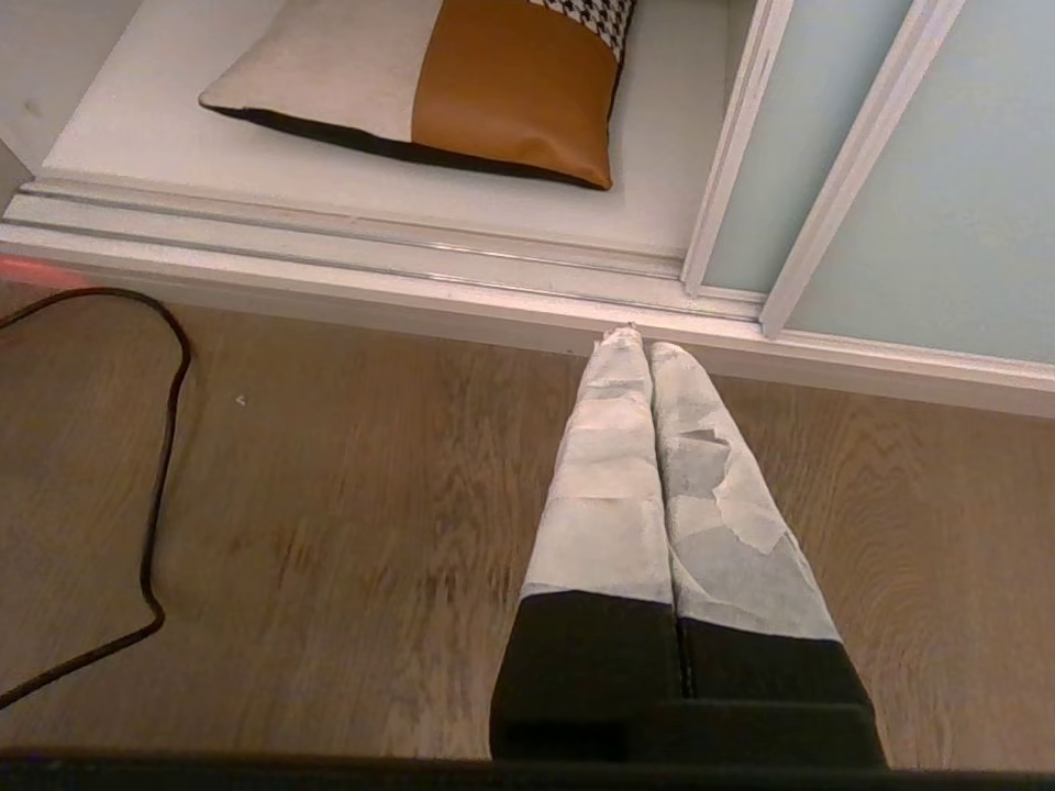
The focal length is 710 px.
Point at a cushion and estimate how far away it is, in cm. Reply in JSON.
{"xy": [465, 84], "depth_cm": 72.2}
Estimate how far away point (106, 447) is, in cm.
74.3
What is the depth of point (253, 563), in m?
0.702
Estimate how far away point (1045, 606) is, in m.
0.740
